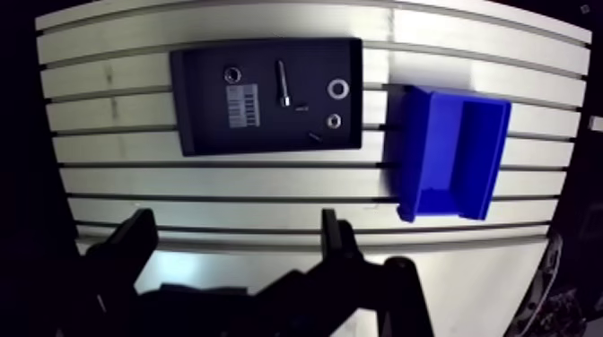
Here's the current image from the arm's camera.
- How broad is the white label?
a) 6.3 cm b) 11.1 cm c) 3.6 cm
- c
- What's the depth to the white label?
a) 22.3 cm b) 12.9 cm c) 66.3 cm d) 38.4 cm
- d
